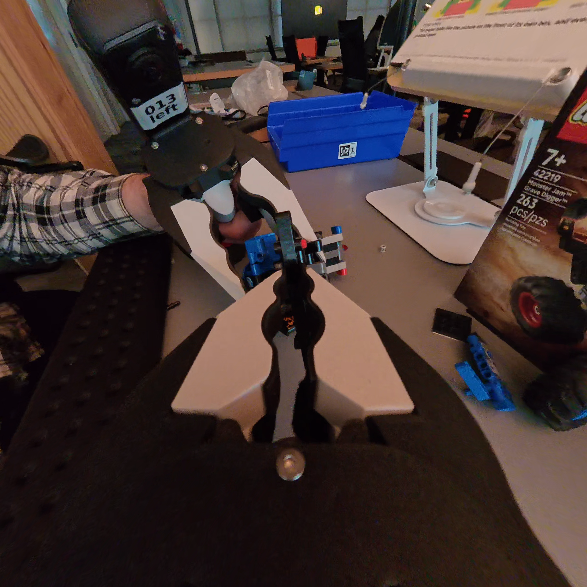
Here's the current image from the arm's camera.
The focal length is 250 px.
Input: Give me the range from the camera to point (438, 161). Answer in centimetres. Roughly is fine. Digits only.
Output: 54
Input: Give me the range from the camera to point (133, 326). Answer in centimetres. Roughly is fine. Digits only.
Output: 25
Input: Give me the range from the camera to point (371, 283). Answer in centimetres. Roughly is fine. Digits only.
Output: 30
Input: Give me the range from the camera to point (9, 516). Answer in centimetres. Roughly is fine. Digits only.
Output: 15
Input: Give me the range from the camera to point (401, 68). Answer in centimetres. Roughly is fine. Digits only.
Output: 32
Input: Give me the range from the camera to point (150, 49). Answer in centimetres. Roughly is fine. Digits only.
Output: 13
